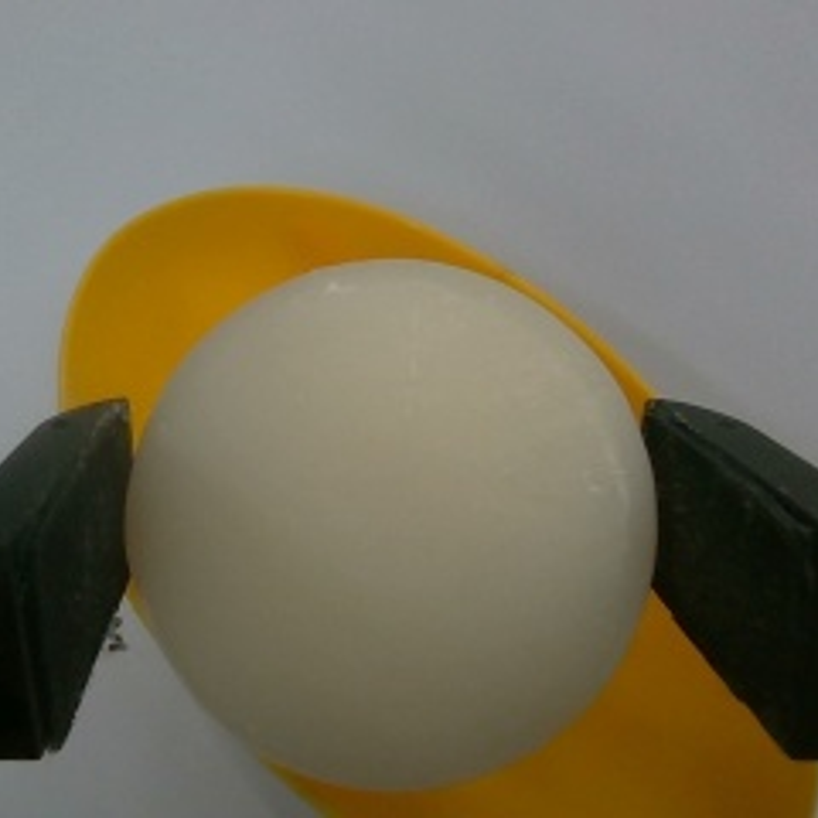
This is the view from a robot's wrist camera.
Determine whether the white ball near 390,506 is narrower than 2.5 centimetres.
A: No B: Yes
A
